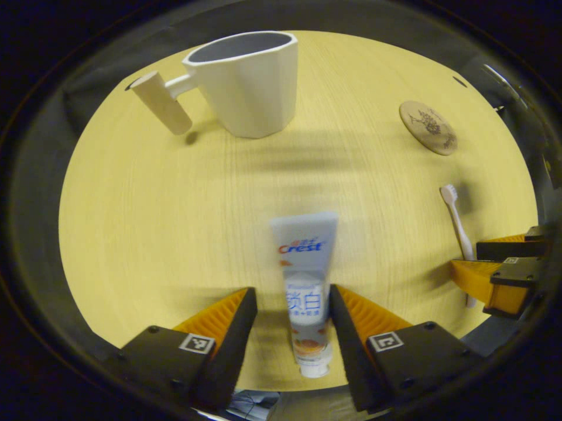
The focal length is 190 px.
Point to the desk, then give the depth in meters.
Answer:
[151,222], 0.161 meters

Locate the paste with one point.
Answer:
(304, 275)

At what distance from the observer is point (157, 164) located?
0.172 metres

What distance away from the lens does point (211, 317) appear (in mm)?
94

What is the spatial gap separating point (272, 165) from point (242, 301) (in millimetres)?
129

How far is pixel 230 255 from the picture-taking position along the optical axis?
0.493 ft

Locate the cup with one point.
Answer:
(244,82)

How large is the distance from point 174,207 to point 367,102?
9.80 inches

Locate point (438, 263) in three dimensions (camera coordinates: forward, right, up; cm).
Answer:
(13.4, 16.1, -6.1)

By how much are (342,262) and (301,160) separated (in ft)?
0.349

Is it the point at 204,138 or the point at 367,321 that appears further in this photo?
the point at 204,138

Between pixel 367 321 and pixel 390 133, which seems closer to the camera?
pixel 367 321

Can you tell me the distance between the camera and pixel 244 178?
161mm

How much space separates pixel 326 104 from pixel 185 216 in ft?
0.640

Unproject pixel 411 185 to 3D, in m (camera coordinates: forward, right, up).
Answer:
(0.150, 0.127, 0.028)

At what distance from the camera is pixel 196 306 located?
0.471 feet

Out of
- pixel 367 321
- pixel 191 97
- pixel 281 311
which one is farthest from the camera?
pixel 191 97

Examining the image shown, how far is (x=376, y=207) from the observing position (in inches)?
5.86

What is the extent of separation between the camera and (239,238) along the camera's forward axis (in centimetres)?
15.2

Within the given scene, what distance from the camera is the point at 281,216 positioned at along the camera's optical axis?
0.503 feet
